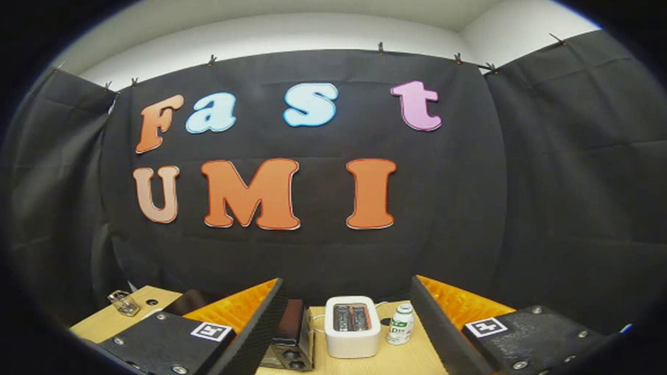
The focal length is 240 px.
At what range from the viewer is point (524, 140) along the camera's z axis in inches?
28.20

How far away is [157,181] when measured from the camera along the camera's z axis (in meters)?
0.832

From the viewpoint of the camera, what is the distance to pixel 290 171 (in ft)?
2.680

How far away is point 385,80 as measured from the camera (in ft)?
2.738

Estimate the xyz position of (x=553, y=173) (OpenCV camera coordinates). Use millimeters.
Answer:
(772, -70, 586)

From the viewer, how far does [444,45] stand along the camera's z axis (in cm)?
99.8

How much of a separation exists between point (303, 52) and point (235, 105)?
370mm

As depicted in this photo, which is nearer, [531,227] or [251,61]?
[531,227]

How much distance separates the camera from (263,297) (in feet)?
0.385

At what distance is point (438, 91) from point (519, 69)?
1.377 ft

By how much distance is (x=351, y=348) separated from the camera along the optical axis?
0.429 m

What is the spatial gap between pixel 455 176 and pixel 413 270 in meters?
0.432

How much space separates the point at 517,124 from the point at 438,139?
377 mm

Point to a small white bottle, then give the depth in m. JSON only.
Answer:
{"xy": [401, 324], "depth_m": 0.477}

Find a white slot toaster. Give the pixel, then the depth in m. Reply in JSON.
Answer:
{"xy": [352, 328], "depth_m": 0.463}

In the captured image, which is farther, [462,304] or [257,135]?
[257,135]

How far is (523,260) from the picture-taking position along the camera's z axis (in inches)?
26.73

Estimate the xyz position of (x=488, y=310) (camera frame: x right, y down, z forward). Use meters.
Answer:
(0.072, 0.065, 0.081)

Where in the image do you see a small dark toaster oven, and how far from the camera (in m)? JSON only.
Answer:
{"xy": [295, 340], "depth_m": 0.370}

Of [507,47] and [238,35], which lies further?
[238,35]
